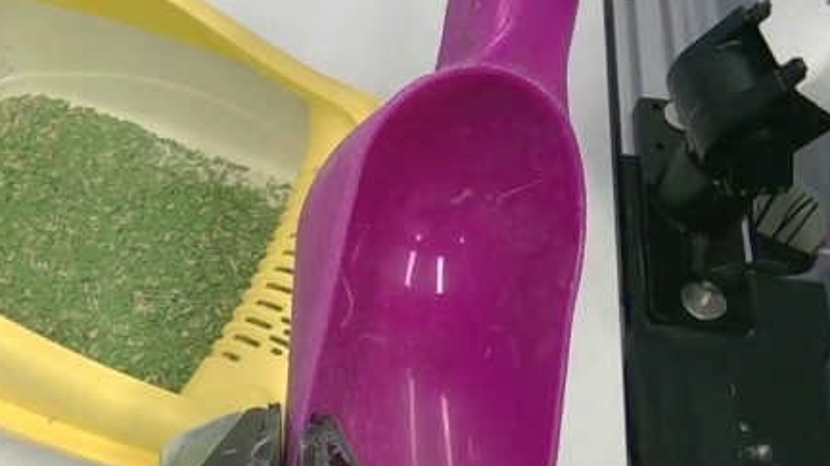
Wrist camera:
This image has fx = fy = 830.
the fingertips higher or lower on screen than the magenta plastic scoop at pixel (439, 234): lower
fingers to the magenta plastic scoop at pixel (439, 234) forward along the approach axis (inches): 2.2
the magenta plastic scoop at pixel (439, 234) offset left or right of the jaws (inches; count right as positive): 1.2
